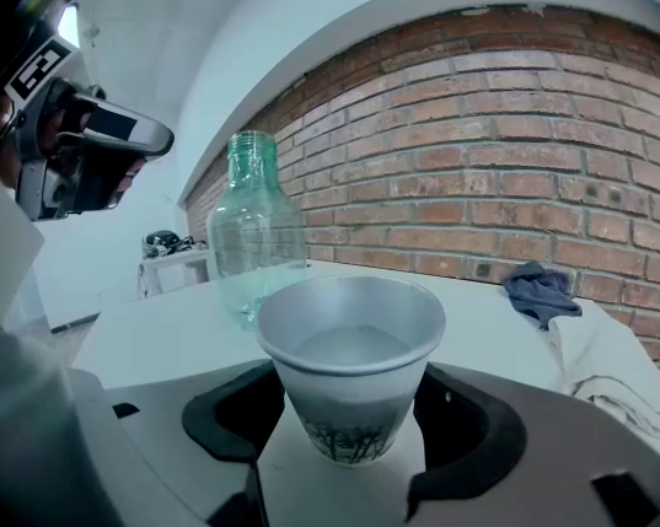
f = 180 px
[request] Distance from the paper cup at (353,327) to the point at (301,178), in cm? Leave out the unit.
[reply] 60.8
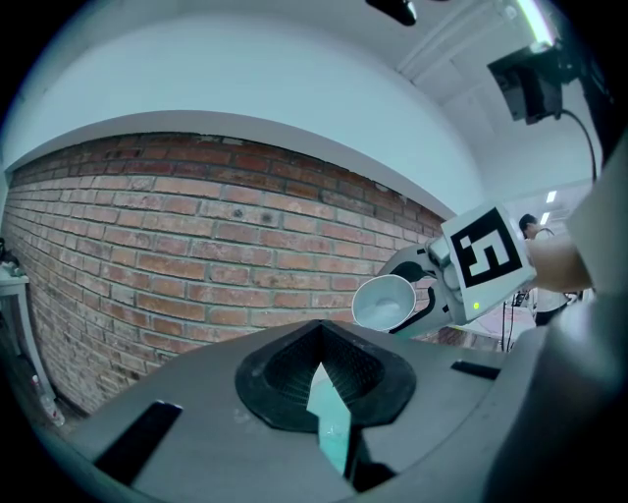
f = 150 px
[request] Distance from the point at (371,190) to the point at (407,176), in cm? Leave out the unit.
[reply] 15.0
